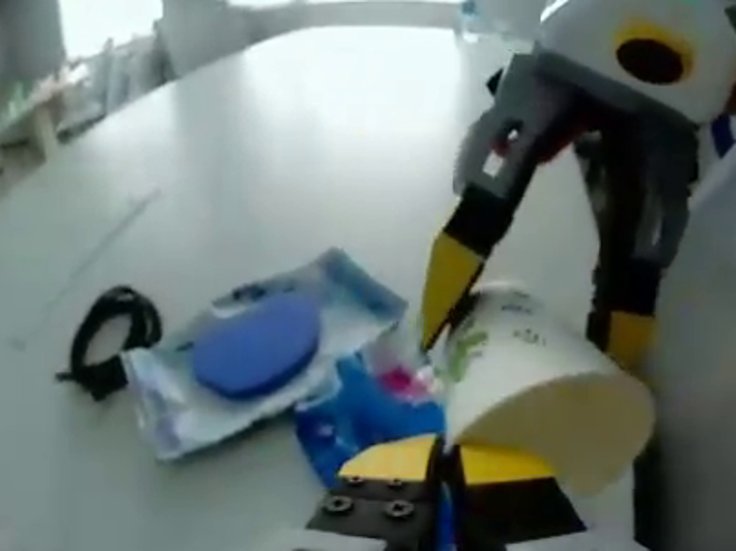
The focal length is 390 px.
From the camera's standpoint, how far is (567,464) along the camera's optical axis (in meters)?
0.098

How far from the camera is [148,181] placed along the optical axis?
1.690 ft

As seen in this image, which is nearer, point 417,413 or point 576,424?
point 576,424

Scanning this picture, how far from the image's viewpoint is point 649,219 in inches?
4.92

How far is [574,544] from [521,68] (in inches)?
6.42

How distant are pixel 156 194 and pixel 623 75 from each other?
54.8 cm

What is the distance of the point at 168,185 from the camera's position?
49.5 cm

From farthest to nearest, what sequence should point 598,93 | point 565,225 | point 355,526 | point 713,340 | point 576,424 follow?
point 565,225
point 713,340
point 598,93
point 576,424
point 355,526

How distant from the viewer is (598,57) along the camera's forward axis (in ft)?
0.322

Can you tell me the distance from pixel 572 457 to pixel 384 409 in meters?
0.110

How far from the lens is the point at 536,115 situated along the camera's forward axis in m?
0.136

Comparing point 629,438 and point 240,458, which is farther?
point 240,458

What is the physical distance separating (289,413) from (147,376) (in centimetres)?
11.2

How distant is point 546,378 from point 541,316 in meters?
0.038

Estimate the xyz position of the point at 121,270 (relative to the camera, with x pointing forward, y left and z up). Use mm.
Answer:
(366, 275, 5)

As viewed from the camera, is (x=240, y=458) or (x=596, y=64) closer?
(x=596, y=64)

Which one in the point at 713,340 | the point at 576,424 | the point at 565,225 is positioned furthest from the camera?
the point at 565,225

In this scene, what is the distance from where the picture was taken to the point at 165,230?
0.413m

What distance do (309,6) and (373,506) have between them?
2.599m

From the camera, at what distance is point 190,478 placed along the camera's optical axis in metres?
0.209

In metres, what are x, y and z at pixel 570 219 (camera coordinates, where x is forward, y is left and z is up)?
(0.380, -0.220, 0.062)

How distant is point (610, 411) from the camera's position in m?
0.093

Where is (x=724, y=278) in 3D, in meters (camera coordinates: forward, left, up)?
(0.173, -0.229, -0.002)
